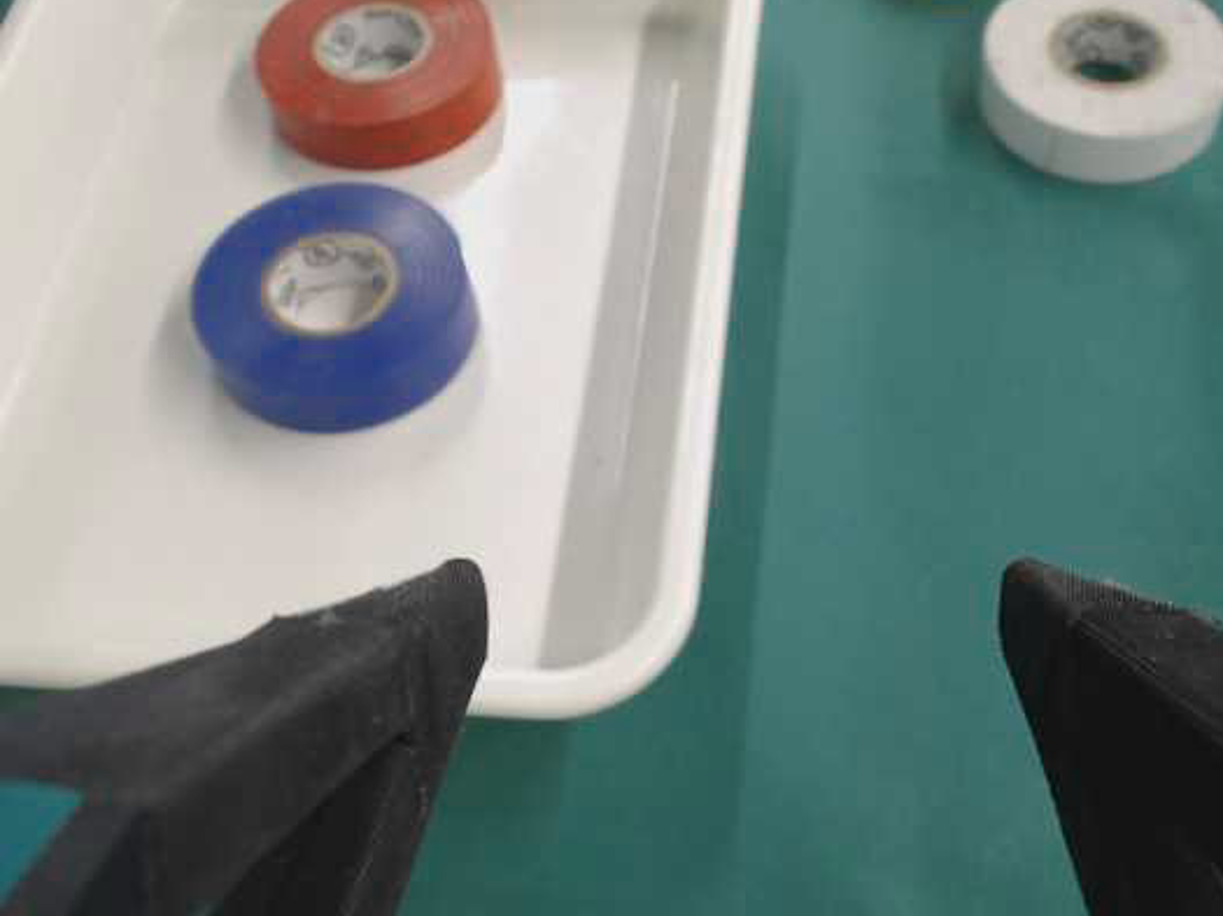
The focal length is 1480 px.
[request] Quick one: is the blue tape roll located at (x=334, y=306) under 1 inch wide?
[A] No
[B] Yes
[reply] [A] No
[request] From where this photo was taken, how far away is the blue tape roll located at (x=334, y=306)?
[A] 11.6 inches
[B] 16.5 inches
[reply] [B] 16.5 inches
